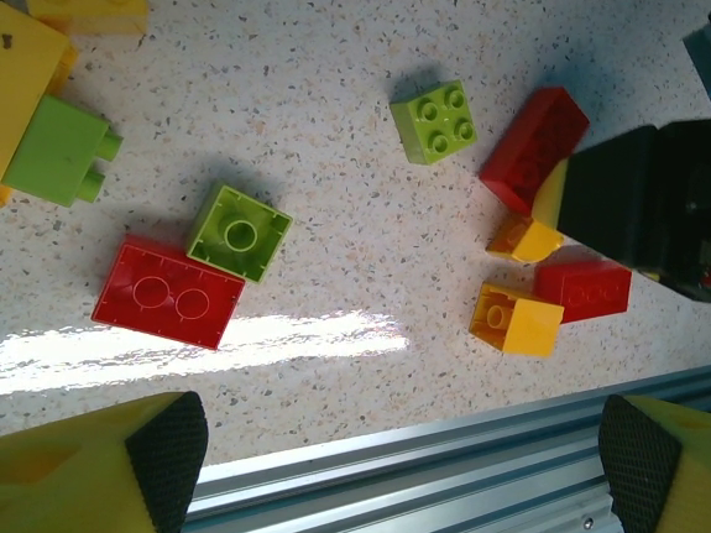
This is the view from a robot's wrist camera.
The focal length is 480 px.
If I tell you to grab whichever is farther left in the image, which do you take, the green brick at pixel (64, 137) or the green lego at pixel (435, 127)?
the green brick

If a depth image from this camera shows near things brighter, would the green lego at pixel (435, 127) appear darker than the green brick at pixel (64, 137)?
yes

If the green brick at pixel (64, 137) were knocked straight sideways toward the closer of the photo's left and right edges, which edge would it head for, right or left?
left

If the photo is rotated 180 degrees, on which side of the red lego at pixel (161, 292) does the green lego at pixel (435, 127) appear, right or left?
left

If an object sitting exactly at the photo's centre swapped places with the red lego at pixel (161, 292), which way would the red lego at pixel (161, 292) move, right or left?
right

